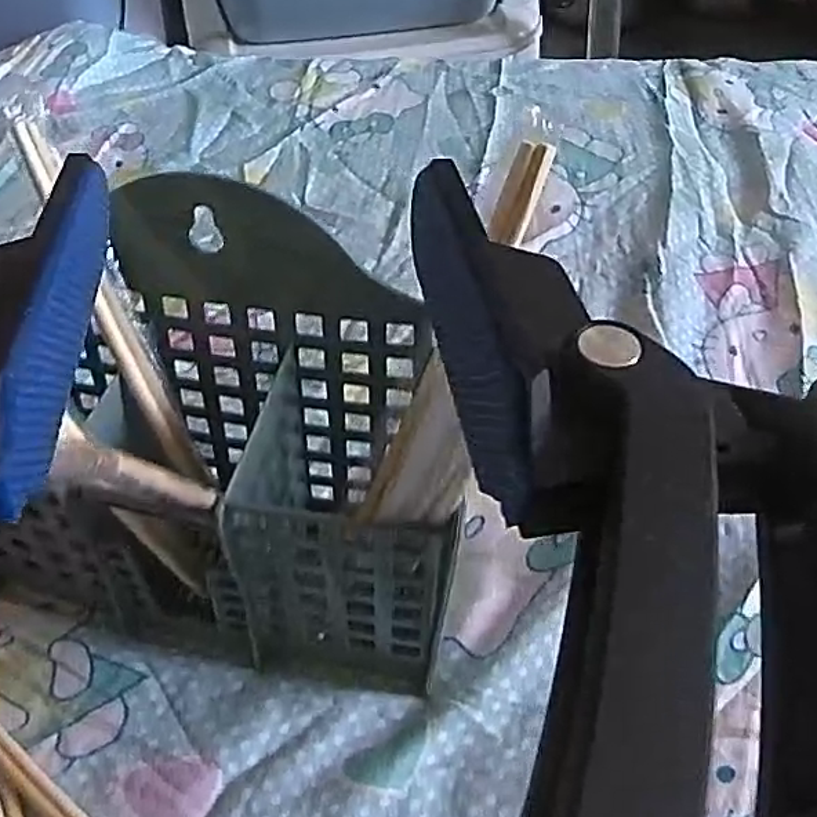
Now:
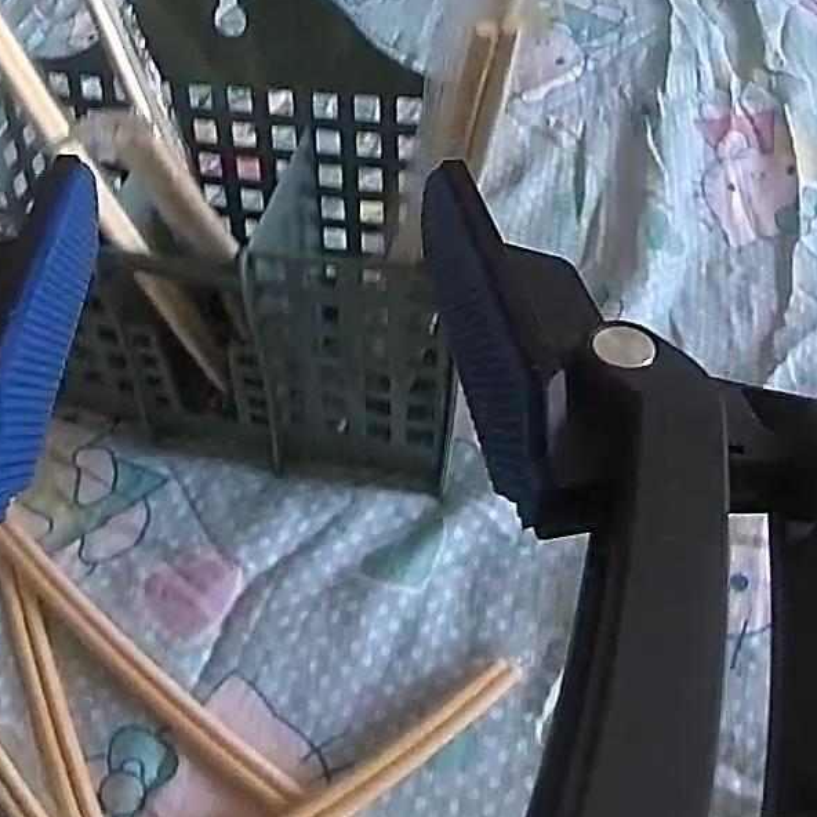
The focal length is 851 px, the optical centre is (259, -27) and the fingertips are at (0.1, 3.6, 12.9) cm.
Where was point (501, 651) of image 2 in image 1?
out of view
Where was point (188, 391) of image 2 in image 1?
[164, 595]
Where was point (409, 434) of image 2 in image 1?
[393, 635]
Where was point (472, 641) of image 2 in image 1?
out of view
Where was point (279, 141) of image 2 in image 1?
[260, 355]
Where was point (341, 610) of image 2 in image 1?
[323, 812]
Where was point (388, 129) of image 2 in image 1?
[376, 349]
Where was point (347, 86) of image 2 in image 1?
[331, 308]
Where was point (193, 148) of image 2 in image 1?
[168, 356]
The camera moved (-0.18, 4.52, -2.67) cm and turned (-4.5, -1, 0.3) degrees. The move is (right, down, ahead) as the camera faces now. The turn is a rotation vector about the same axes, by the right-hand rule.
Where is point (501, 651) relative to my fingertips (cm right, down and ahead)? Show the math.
In image 1: out of view, so can't triangulate
Estimated depth ≈ 18.5 cm
Right of the camera ≈ 7.2 cm
Down from the camera ≈ 20.2 cm
Offset = (right, down, depth) - fingertips = (7.2, 20.2, 18.5) - (0.1, 3.6, 12.9) = (7.1, 16.6, 5.6) cm
Would closing now pinch that exact spot? no
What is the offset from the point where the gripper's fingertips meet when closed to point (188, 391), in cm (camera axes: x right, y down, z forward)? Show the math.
In image 1: (164, 595)
Lens distortion: too large to triangulate
Estimated depth ≈ 26.9 cm
Right of the camera ≈ -2.5 cm
Down from the camera ≈ 14.5 cm
Offset = (right, down, depth) - fingertips = (-2.5, 14.5, 26.9) - (0.1, 3.6, 12.9) = (-2.6, 10.9, 14.0) cm
Would closing now pinch that exact spot? no
